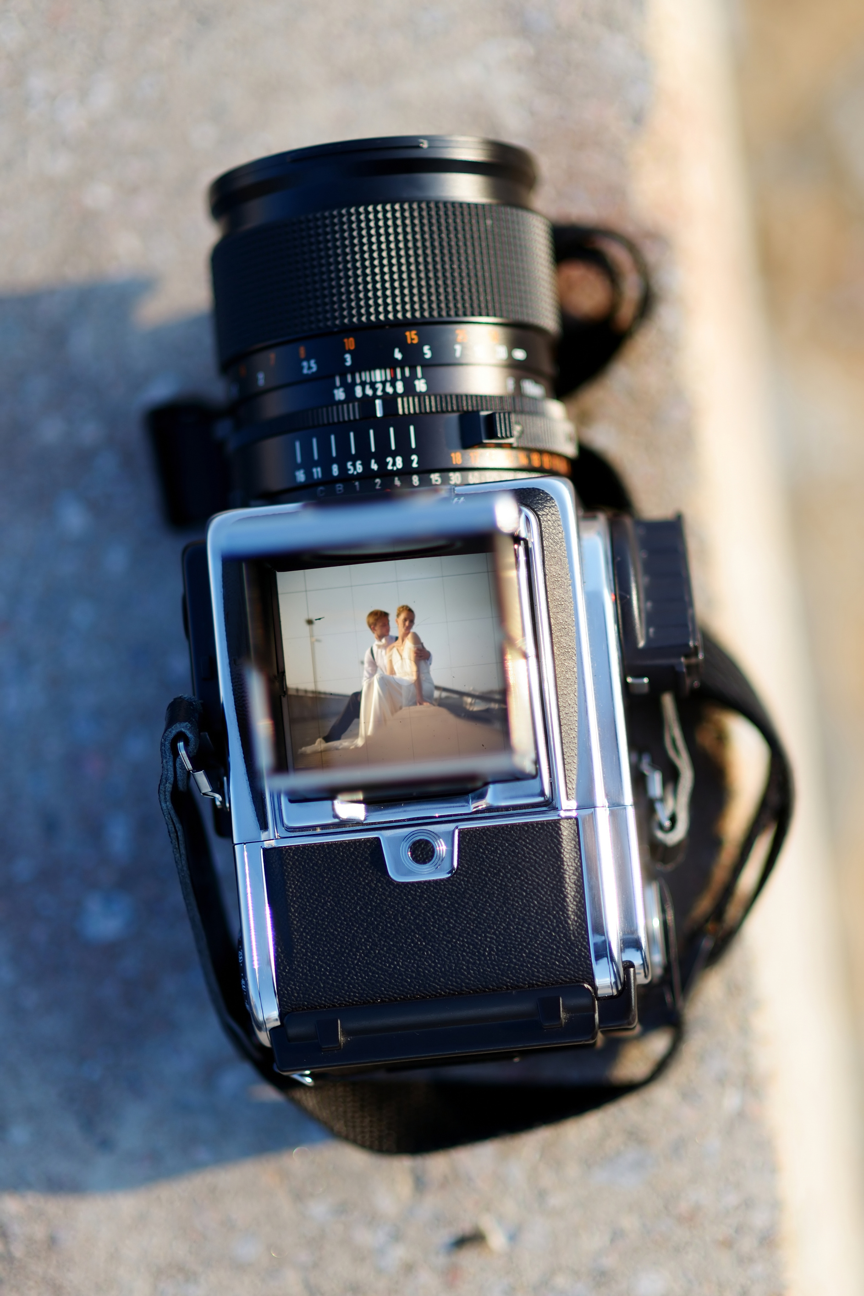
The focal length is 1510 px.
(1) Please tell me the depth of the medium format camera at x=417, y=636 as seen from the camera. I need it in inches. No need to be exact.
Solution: 13 inches
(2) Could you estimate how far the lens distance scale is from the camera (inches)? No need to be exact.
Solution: 14 inches
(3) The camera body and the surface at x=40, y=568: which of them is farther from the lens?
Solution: The surface at x=40, y=568
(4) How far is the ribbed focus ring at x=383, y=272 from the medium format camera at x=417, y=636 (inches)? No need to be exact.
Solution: 4 inches
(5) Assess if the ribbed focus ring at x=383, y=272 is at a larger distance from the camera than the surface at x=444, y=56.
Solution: No
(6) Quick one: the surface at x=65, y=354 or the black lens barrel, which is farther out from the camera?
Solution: The surface at x=65, y=354
